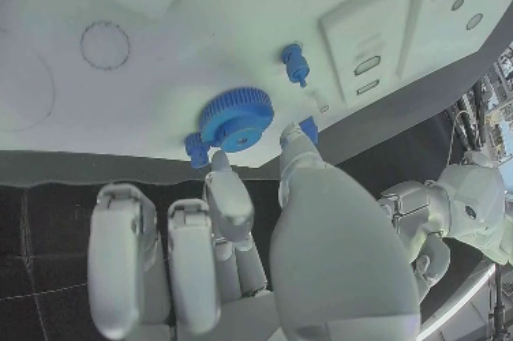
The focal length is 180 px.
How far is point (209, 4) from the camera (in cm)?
6.1
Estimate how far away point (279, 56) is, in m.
0.106
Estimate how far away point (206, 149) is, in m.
0.154
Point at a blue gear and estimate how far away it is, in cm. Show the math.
Position in the image: (236, 119)
Edges: (201, 128), (272, 111)
Span in pixels = √((272 − 201)² + (128 − 111)²) = 73 px
Actual span ≈ 5.6 cm
Distance = focal length × actual span / span in pixels = 180 × 5.6 / 73 = 13.8 cm
